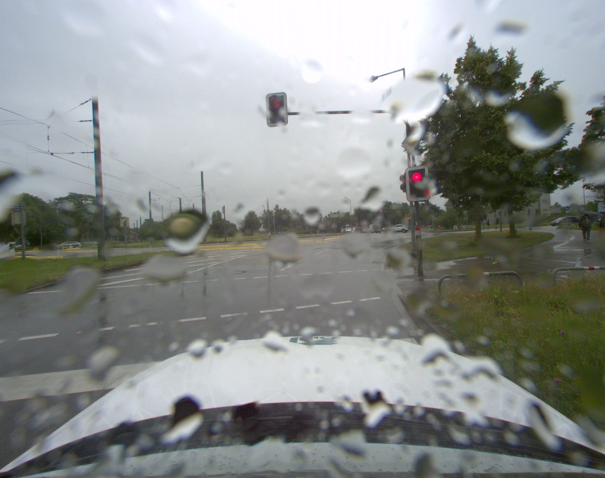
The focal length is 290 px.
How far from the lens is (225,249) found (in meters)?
21.3

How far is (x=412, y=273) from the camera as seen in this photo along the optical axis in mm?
8766

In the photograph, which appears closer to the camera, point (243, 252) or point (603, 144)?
point (243, 252)

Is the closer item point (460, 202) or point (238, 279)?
point (238, 279)

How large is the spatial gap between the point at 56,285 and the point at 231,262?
6180mm

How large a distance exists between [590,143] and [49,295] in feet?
168

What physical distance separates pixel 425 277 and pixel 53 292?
9.91m

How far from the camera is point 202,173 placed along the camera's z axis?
34.9m

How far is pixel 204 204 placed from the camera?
3526 cm

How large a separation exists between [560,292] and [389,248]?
10.3 meters

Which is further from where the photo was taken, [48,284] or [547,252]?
[547,252]

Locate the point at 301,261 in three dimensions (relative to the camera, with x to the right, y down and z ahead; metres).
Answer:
(-0.04, 0.98, 13.13)

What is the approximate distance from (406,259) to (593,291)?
739 centimetres

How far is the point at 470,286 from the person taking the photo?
5077 millimetres

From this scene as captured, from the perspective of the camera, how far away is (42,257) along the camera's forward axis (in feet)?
73.7

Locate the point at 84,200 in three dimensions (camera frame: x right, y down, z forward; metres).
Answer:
(-55.30, -9.82, 73.83)

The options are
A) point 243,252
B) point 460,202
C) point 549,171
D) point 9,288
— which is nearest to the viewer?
point 9,288

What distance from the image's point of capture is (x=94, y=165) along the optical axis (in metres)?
14.6

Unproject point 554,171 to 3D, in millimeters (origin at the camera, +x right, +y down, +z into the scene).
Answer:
(19609, -5156, 21620)

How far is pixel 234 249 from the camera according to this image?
21201 mm

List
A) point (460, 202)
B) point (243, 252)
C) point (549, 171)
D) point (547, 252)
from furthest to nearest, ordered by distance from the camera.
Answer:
point (460, 202) > point (549, 171) > point (243, 252) > point (547, 252)

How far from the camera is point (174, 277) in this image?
363 inches

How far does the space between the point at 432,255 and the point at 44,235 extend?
279 ft
